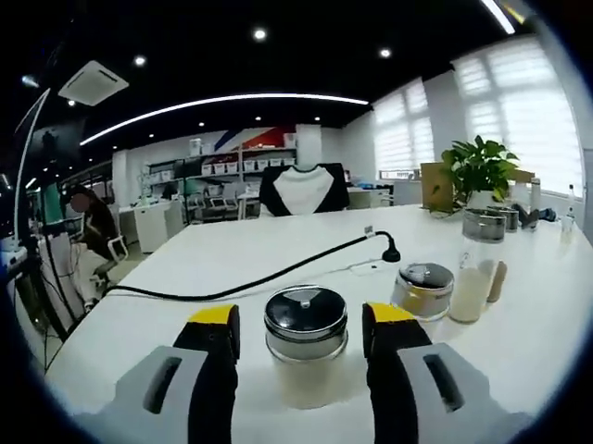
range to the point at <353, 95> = 3.60 m
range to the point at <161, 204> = 2.51 m
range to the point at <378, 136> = 3.65 m
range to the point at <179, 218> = 3.23 m
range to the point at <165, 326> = 0.17 m
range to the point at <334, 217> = 0.80 m
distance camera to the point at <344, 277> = 0.30 m
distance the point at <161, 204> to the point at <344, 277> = 3.22 m
